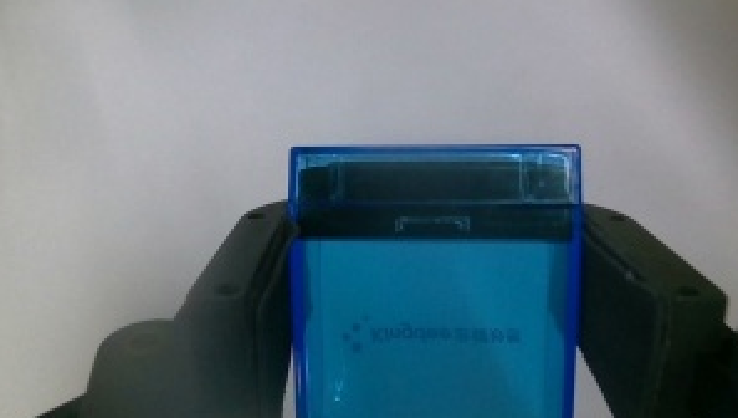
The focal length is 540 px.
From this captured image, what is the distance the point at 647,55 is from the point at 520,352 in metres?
0.168

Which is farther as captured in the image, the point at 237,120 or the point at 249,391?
the point at 237,120

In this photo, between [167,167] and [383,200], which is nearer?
[383,200]

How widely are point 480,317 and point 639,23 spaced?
180 millimetres

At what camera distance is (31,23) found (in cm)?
26.8

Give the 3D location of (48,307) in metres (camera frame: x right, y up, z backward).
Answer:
(-0.127, -0.039, -0.216)

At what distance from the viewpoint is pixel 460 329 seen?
87 mm

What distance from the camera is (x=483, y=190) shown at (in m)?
0.082

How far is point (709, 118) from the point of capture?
19.5 centimetres

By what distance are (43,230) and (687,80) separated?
0.867 ft

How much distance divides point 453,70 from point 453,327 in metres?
0.154

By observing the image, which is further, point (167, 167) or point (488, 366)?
point (167, 167)

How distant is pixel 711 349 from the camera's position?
6.8 cm

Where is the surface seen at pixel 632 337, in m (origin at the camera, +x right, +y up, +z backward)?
(0.037, -0.018, -0.075)

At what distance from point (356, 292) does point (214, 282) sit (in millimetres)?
23

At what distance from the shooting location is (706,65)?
0.201m

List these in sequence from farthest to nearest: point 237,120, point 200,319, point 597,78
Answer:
point 237,120 → point 597,78 → point 200,319

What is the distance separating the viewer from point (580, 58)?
0.694ft

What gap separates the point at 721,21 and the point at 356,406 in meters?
0.212

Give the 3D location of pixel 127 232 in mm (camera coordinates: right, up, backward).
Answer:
(-97, -10, -221)

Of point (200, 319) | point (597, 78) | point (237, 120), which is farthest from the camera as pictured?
point (237, 120)

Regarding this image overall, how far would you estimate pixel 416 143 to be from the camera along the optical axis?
211 millimetres

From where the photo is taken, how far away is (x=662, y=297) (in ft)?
0.226
